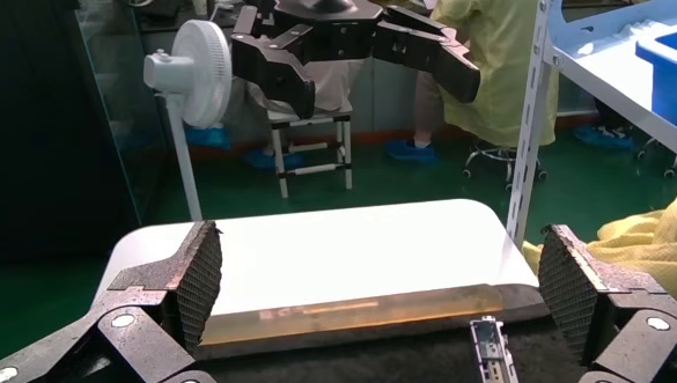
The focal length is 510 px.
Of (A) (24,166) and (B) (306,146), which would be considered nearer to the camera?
(A) (24,166)

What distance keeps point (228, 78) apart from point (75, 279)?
0.98m

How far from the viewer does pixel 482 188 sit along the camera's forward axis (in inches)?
96.26

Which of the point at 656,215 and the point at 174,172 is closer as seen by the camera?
the point at 656,215

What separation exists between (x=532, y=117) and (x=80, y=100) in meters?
1.49

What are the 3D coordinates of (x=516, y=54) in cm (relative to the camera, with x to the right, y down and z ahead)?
(75.0, -57.4, 211.5)

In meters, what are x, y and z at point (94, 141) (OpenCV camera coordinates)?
(-0.830, -0.169, 1.744)

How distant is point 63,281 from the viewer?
6.275 feet

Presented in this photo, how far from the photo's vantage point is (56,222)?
6.171 ft

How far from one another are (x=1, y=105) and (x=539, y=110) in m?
1.66

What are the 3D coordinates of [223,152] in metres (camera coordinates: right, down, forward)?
(-0.617, -0.211, 2.756)

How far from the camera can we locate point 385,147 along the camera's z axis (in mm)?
2800

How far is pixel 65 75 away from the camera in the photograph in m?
1.61

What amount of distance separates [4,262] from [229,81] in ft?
3.97

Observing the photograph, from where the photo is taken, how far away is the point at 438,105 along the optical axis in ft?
8.37

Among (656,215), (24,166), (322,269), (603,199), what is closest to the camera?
(322,269)

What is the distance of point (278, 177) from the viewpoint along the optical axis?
95.29 inches

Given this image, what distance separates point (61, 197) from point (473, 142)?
6.525 ft

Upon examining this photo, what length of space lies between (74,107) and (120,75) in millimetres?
386

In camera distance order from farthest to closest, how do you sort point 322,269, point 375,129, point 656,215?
point 375,129
point 656,215
point 322,269

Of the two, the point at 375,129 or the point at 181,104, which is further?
the point at 375,129

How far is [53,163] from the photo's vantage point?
5.784 ft

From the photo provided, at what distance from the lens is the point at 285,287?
2.190 feet
